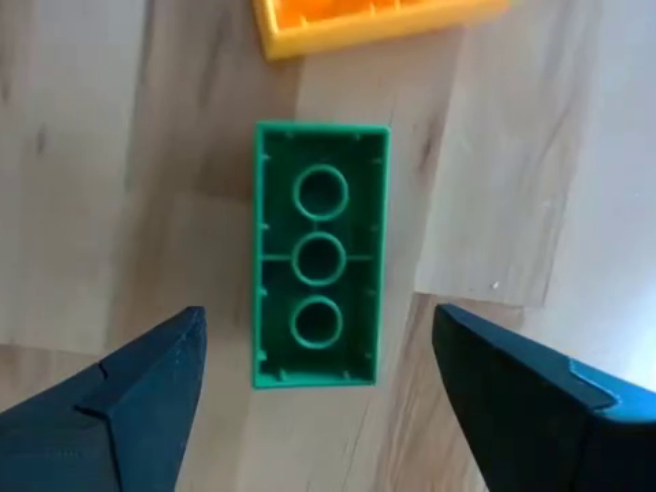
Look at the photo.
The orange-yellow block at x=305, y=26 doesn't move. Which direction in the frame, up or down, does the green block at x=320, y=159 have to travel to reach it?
up

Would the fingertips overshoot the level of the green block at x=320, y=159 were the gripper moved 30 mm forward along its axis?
yes

